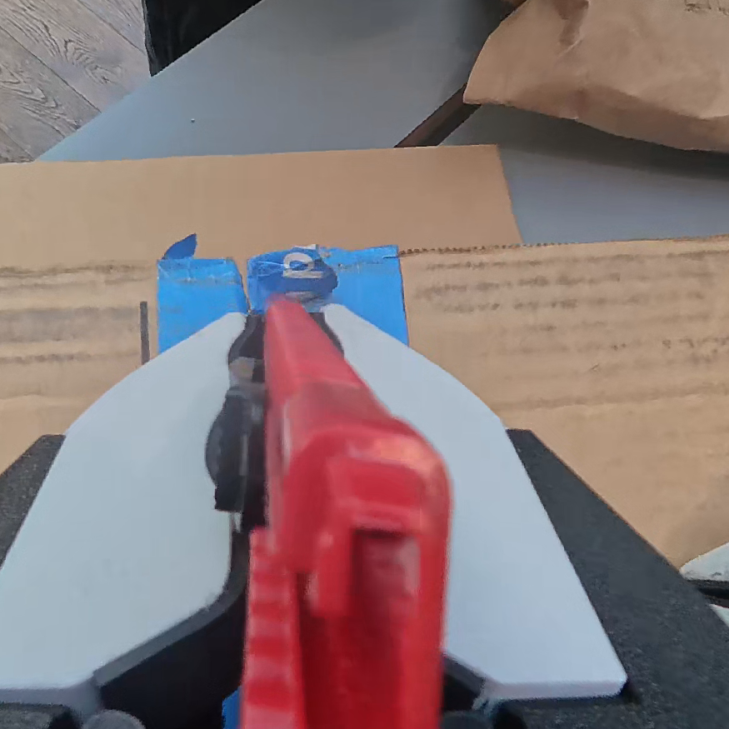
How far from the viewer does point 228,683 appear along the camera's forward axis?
7.3cm

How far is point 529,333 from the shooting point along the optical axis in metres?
0.199

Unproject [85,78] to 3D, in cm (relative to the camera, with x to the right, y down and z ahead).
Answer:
(-57.1, -57.8, 130.8)

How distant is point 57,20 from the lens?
134.4 cm

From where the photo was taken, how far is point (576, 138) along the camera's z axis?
1.681 feet

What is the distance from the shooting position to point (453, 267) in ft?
0.658

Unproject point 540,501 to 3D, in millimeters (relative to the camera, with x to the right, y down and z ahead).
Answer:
(21, 17, 86)

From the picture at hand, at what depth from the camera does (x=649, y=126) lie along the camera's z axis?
0.457 meters

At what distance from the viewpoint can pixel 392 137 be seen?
1.596 ft

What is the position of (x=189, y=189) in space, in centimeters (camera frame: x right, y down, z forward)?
(-11.7, -11.5, 43.0)

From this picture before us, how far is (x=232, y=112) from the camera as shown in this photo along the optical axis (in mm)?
469

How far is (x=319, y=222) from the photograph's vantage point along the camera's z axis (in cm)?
44.1
